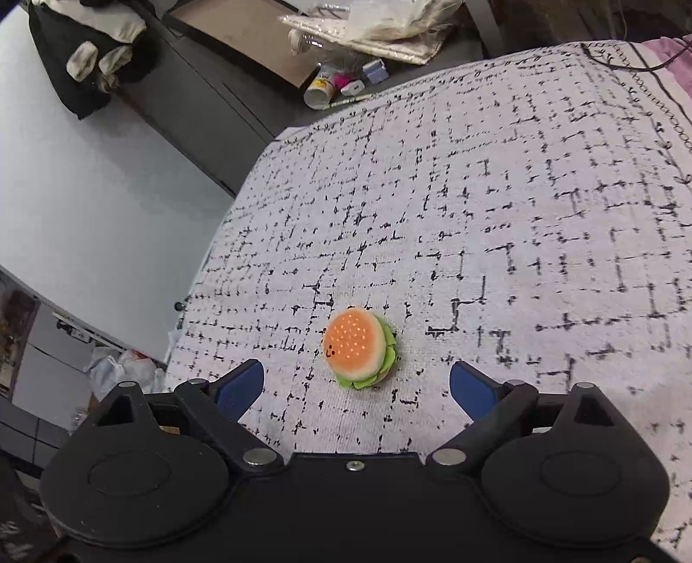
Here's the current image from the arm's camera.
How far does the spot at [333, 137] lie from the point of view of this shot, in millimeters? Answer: Its depth is about 447 millimeters.
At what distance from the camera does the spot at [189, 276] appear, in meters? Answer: It's 1.353 meters away.
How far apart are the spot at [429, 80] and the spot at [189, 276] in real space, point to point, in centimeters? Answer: About 132.7 centimeters apart.
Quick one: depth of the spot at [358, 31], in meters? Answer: About 0.497 meters from the camera.
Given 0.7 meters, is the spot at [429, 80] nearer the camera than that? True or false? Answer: true
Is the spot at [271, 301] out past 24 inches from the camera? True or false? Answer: false
